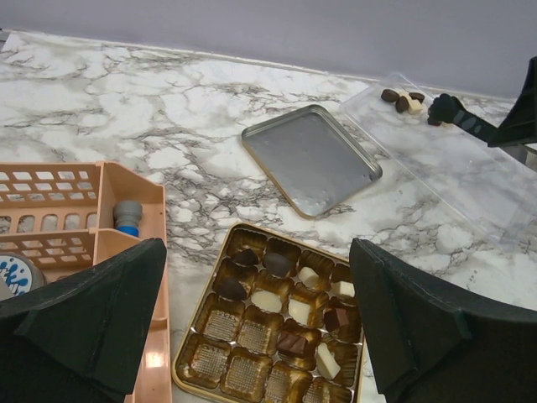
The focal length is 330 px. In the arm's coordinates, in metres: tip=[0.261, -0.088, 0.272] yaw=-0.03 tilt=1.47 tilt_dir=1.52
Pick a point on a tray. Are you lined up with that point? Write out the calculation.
Tray: at (228, 360)
Spot straight below the gripper: (213, 345)
Error right in the image ≈ 0.018 m
Error up in the image ≈ -0.010 m
Image right, in the arm's axes = (cos(yaw), sin(yaw)) = (cos(-0.03), sin(-0.03)) = (1.000, -0.030)
Image up, in the arm's axes = (-sin(yaw), cos(yaw)) = (0.030, 1.000)
Move = error right × image right + error up × image up = 0.018 × (1.000, -0.030) + (-0.010) × (0.030, 1.000) = (0.018, -0.011) m
Target = tip + move = (0.261, -0.088) + (0.018, -0.011) = (0.279, -0.099) m
Length of the move = √(0.018² + (-0.011)²) = 0.021 m
Lined up (within 0.02 m)? 0.021 ≥ 0.02, so no
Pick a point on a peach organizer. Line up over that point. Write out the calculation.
Peach organizer: at (56, 220)
Spot straight below the gripper: (213, 345)
Error right in the image ≈ -0.200 m
Error up in the image ≈ 0.136 m
Image right, in the arm's axes = (cos(yaw), sin(yaw)) = (cos(-0.03), sin(-0.03)) = (1.000, -0.030)
Image up, in the arm's axes = (-sin(yaw), cos(yaw)) = (0.030, 1.000)
Move = error right × image right + error up × image up = -0.200 × (1.000, -0.030) + 0.136 × (0.030, 1.000) = (-0.196, 0.142) m
Target = tip + move = (0.261, -0.088) + (-0.196, 0.142) = (0.065, 0.054) m
Length of the move = √((-0.196)² + 0.142²) = 0.242 m
Lined up before moving (within 0.02 m)? 0.242 ≥ 0.02, so no
